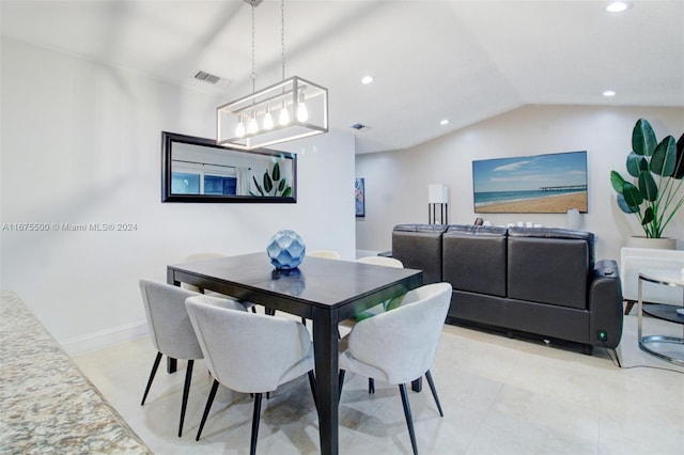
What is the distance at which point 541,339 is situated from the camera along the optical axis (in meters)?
3.02

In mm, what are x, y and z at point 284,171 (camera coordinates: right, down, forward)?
(-776, -761, 4566)

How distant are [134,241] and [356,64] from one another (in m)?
2.88

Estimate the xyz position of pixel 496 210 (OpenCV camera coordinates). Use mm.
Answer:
(2865, -307, 6242)

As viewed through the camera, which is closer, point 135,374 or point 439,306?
point 439,306

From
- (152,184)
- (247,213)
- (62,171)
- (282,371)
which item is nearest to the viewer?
(282,371)

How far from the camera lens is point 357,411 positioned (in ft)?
6.66

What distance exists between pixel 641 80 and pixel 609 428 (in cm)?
398

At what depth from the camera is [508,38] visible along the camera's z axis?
133 inches

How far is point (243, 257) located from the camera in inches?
114

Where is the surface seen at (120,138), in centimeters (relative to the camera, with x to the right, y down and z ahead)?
(-203, -82, 308)

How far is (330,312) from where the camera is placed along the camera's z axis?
150 cm

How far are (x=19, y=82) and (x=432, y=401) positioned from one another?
3785 millimetres

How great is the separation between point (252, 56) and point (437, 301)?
9.09ft

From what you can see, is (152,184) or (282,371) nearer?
(282,371)

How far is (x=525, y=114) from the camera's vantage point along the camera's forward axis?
5.95 meters

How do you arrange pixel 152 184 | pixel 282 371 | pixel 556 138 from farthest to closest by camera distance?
1. pixel 556 138
2. pixel 152 184
3. pixel 282 371

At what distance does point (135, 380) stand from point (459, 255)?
2.85 m

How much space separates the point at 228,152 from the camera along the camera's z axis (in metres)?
3.90

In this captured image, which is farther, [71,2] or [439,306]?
[71,2]

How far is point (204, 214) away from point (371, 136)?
352 centimetres

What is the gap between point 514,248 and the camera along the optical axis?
2926 mm

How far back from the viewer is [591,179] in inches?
212
